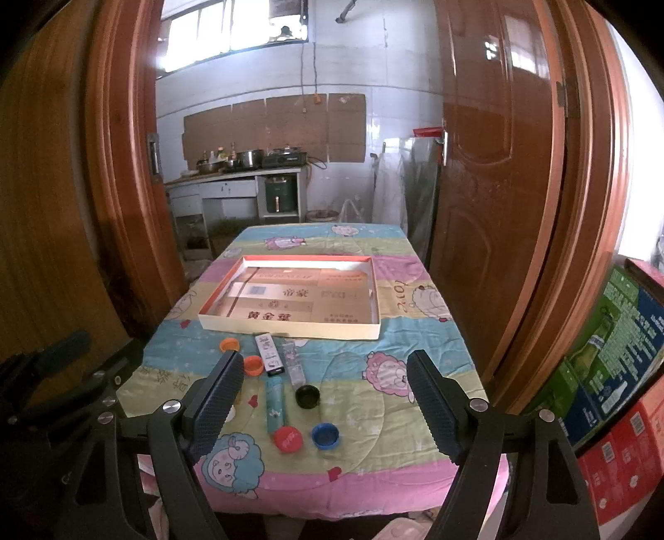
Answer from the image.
1. The point at column 372, row 160 is less than 3000 millimeters from camera, true? Answer yes or no.
yes
2. The red cap at pixel column 287, row 438 is less than 400 millimeters from camera, true? Answer yes or no.
yes
3. The point at column 160, row 280 is less than 240 millimeters from camera, true? Answer yes or no.
no
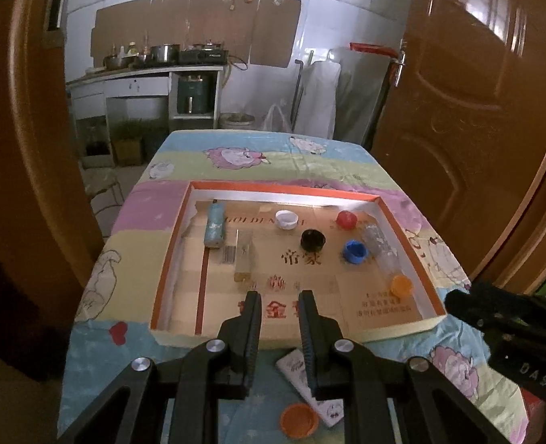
4. The white packet at pixel column 298, row 374 is less than 400 millimeters from camera, true? Answer yes or no.
yes
5. The loose orange cap at pixel column 299, row 420 is less than 100 millimeters from camera, true? Answer yes or no.
no
6. The gold box at pixel column 243, row 255 is less than 100 millimeters from camera, true? Answer yes or no.
no
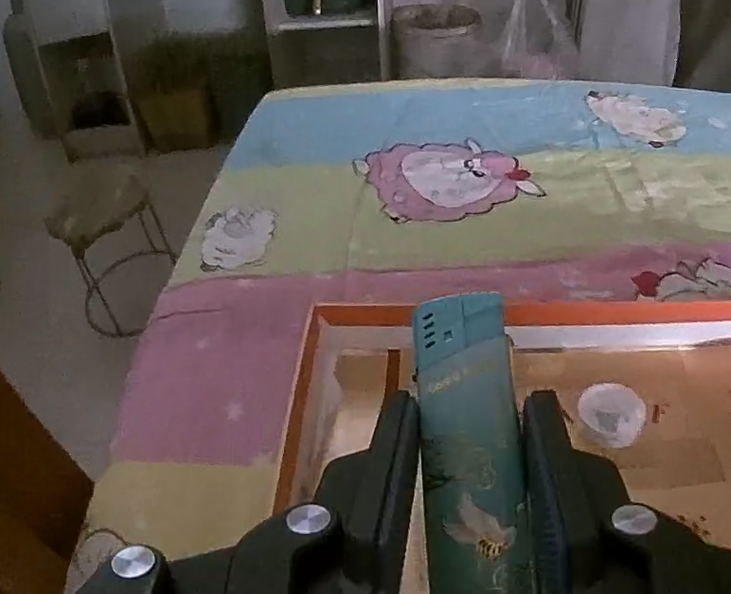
7. The point at column 62, row 94 is less than 4000 millimeters from camera, true? Answer yes or no.
yes
8. The point at column 323, row 19 is less than 1100 millimeters from camera, true? Answer yes or no.
no
9. The point at column 92, row 135 is less than 1000 millimeters from camera, true? Answer yes or no.
no
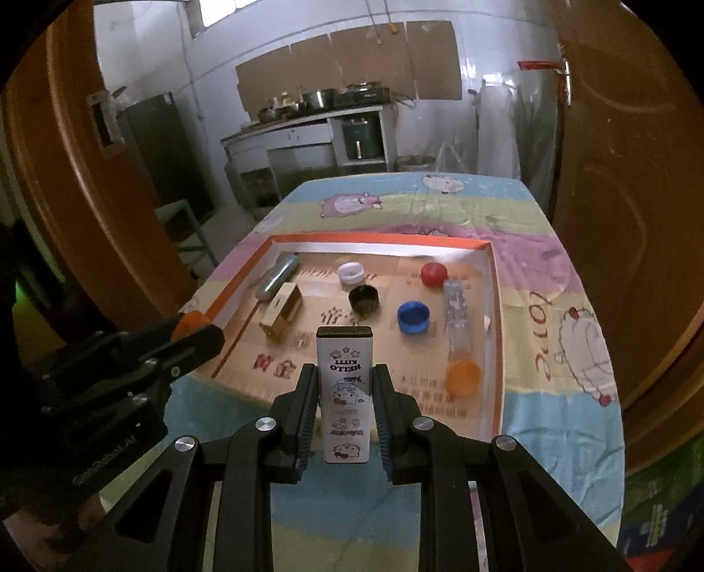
10. The blue cap at pixel column 413, row 317 is less than 300 millimeters from camera, true? Answer yes or no.
yes
11. The cardboard tray at pixel column 492, row 281 is less than 400 millimeters from camera, true? Answer yes or no.
yes
12. The point at column 294, row 340 is less than 200 millimeters from camera, true? Answer yes or no.
no
